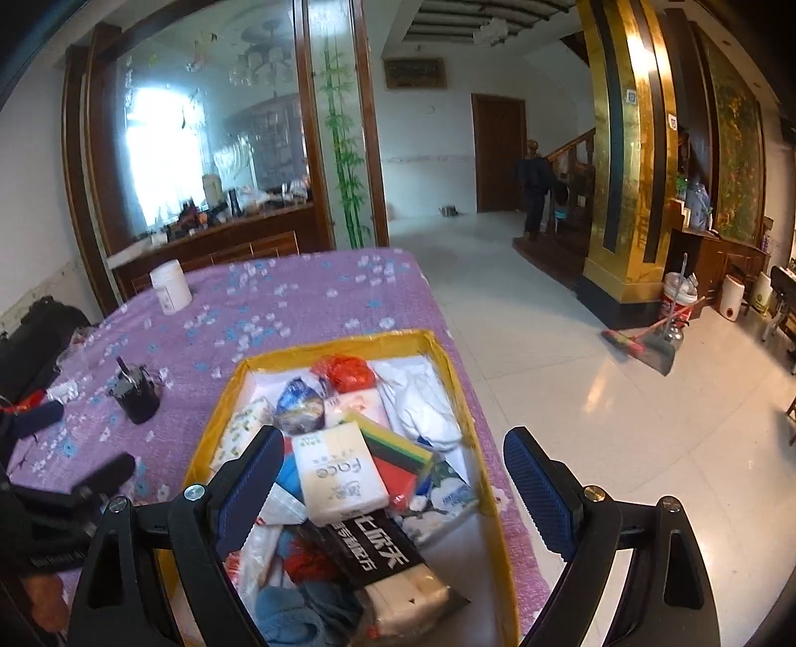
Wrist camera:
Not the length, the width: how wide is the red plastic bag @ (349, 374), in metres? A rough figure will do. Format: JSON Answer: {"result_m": 0.05}
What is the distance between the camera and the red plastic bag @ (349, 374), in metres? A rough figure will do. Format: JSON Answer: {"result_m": 0.30}
